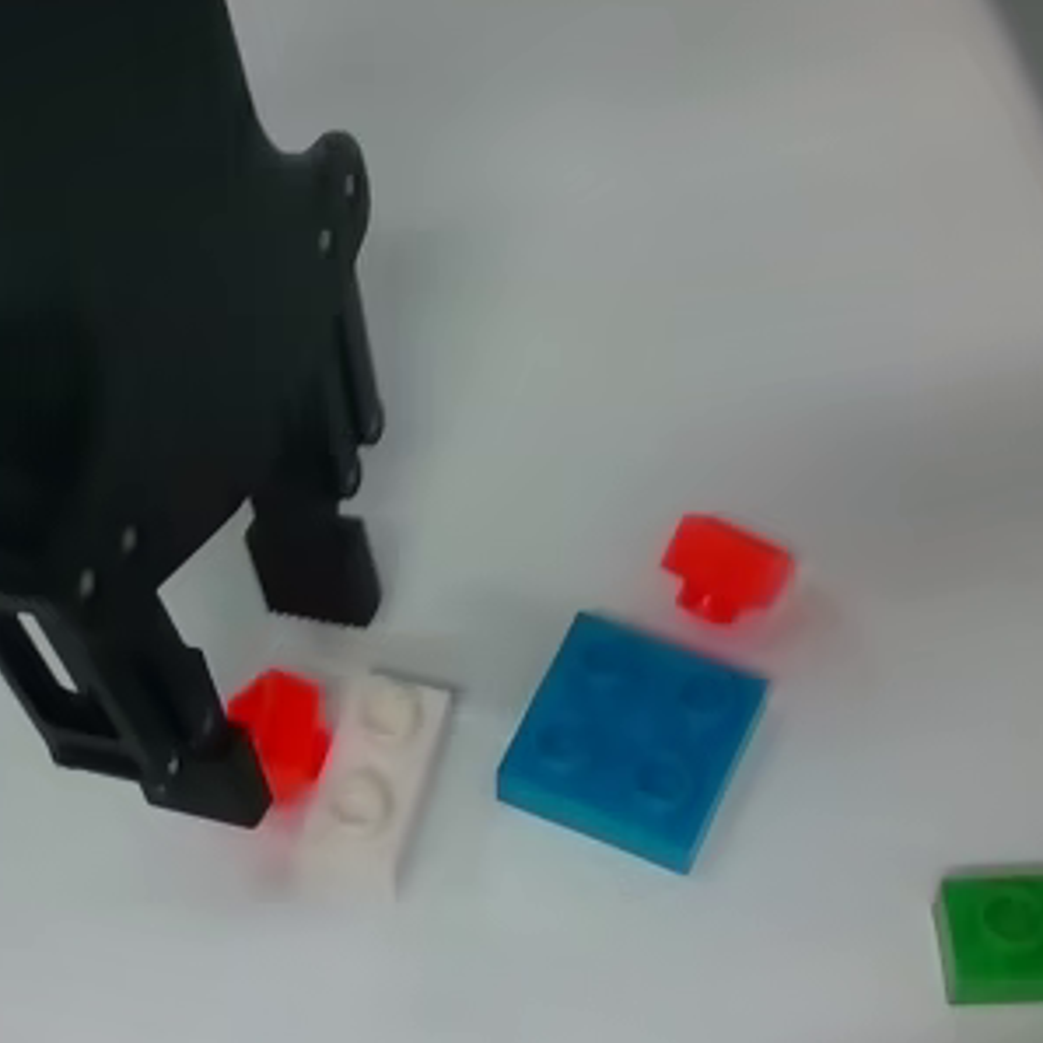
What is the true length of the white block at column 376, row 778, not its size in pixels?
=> 1.3 inches
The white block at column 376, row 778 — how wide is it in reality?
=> 0.6 inches
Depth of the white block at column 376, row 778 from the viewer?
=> 12.8 inches
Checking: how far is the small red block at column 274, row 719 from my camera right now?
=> 12.8 inches
